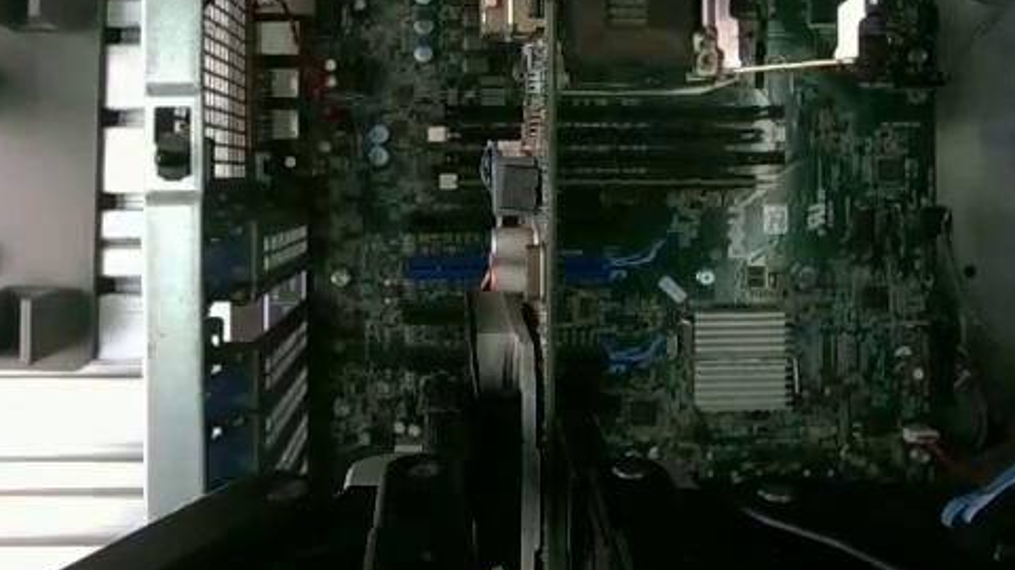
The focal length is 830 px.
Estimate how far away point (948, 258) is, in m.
0.380
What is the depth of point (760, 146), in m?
0.377
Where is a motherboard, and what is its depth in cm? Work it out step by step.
Location: (739, 186)
Edges: (300, 148), (931, 148)
Span in the image = 931 - 300 = 631 px
Real span: about 28.8 cm
Depth = focal length * real span / span in the image = 830 * 28.8 / 631 = 37.9 cm
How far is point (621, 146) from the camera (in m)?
0.377
